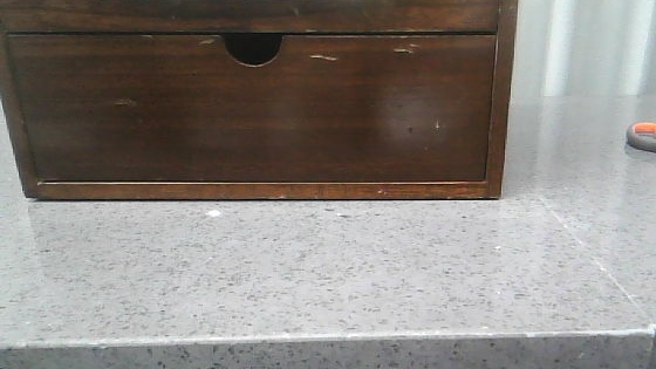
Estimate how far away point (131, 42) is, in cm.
38.1
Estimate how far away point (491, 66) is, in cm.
38.5
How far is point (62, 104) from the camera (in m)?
0.40
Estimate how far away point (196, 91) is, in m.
0.39
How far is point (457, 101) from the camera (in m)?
0.39
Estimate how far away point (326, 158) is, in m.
0.41
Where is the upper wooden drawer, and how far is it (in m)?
(207, 4), 0.371 m
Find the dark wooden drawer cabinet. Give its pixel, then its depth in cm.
(155, 88), 39.2 cm
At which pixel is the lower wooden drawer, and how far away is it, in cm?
(94, 108), 39.7 cm
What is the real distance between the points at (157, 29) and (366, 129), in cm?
15.1
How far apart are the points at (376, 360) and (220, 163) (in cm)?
21.6
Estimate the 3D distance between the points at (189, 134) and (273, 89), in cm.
6.8
